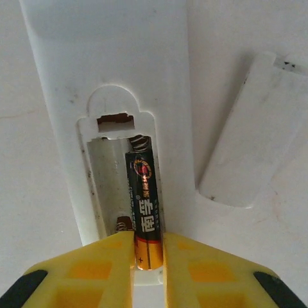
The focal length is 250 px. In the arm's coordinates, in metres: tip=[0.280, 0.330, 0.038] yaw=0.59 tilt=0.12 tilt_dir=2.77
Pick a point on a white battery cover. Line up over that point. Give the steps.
White battery cover: at (257, 128)
Going straight down, the gripper lands at: (150, 243)
Offset right in the picture ≈ 0.037 m
Offset up in the picture ≈ 0.041 m
Picture right, in the arm's axes = (cos(yaw), sin(yaw)) = (cos(0.59), sin(0.59)) = (0.831, 0.556)
Picture up, in the arm's axes = (-sin(yaw), cos(yaw)) = (-0.556, 0.831)
Move = offset right × picture right + offset up × picture up = 0.037 × (0.831, 0.556) + 0.041 × (-0.556, 0.831) = (0.008, 0.055) m
New position = tip + move = (0.280, 0.330) + (0.008, 0.055) = (0.288, 0.385) m
Distance to move = √(0.008² + 0.055²) = 0.056 m
Lined up to begin with (within 0.02 m)? 0.056 ≥ 0.02, so no
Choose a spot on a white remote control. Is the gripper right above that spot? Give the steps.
White remote control: at (115, 70)
Going straight down, the gripper lands at: (150, 243)
Offset right in the picture ≈ -0.011 m
Offset up in the picture ≈ 0.061 m
Picture right, in the arm's axes = (cos(yaw), sin(yaw)) = (cos(0.59), sin(0.59)) = (0.831, 0.556)
Picture up, in the arm's axes = (-sin(yaw), cos(yaw)) = (-0.556, 0.831)
Move = offset right × picture right + offset up × picture up = -0.011 × (0.831, 0.556) + 0.061 × (-0.556, 0.831) = (-0.043, 0.045) m
New position = tip + move = (0.280, 0.330) + (-0.043, 0.045) = (0.237, 0.375) m
Distance to move = √((-0.043)² + 0.045²) = 0.062 m
Lined up (within 0.02 m)? 0.062 ≥ 0.02, so no
